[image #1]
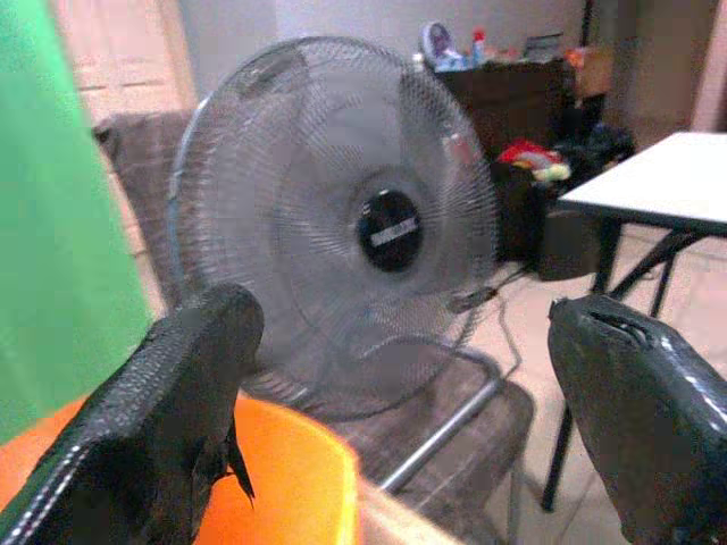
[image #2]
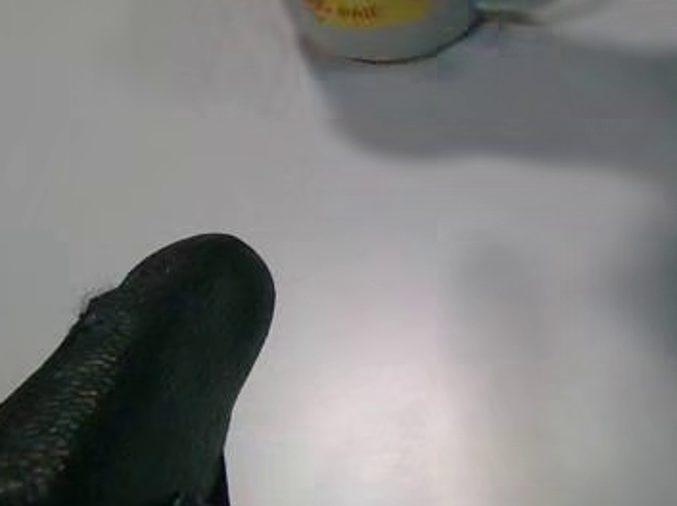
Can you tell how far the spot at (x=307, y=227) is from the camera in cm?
22.8
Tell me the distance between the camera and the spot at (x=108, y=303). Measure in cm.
7.9
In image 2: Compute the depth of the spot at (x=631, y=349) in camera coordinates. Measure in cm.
19.3
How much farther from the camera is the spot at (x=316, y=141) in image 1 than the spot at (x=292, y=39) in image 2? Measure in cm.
15.5
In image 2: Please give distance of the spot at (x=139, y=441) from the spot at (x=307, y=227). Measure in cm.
16.0
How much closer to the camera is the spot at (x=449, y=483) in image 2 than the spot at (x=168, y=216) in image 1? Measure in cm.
19.9
